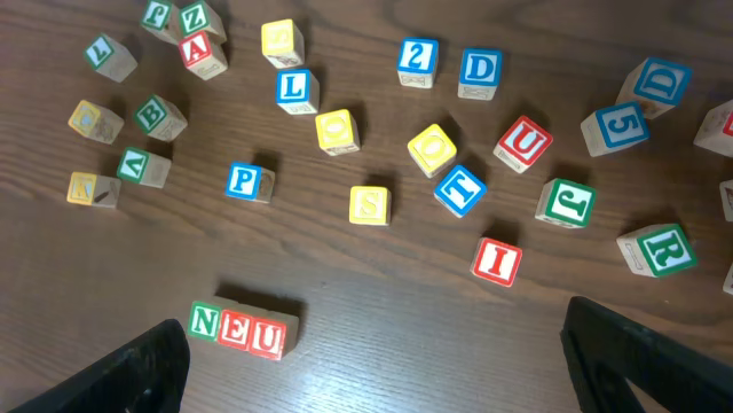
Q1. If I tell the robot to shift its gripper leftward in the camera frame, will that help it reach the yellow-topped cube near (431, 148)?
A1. no

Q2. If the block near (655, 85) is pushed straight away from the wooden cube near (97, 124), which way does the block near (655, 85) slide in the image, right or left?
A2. right

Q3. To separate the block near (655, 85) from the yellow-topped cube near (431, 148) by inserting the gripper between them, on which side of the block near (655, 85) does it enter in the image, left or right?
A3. left

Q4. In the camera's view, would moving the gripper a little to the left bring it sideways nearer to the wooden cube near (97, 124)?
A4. yes

